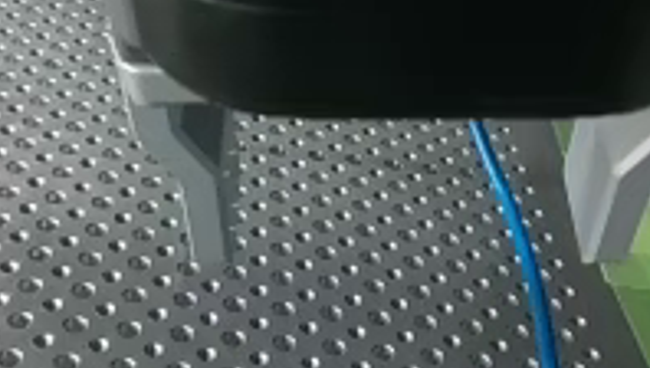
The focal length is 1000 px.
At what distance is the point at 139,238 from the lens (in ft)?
1.412

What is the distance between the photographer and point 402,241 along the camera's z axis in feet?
1.495

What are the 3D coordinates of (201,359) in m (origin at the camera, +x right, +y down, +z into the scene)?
(-0.047, 0.067, 0.379)

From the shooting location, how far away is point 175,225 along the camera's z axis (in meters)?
0.440

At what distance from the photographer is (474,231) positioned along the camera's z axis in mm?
473

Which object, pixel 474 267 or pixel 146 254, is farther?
pixel 474 267

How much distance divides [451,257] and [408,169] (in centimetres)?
7.2

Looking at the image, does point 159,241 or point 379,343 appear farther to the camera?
point 159,241

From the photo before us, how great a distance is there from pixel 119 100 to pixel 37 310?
167 mm

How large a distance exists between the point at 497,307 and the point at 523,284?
24 millimetres

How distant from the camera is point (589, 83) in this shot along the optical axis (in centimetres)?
10.1

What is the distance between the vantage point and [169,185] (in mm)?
461

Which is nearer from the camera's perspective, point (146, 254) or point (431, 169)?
point (146, 254)

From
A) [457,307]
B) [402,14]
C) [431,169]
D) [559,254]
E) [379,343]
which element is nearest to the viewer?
[402,14]

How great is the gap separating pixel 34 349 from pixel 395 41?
0.975 feet

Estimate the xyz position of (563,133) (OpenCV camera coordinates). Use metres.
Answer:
(0.136, -0.029, 0.570)

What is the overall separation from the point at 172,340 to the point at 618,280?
0.211 meters

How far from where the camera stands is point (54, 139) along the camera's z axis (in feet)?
1.577

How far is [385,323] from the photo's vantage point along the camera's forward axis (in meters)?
0.407

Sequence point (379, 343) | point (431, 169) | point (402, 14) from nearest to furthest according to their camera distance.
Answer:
point (402, 14) → point (379, 343) → point (431, 169)

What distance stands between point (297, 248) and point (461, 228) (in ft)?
0.285

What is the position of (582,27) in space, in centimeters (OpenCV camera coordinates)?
(2.5, -1.5, 9.6)

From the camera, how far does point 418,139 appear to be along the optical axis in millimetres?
537
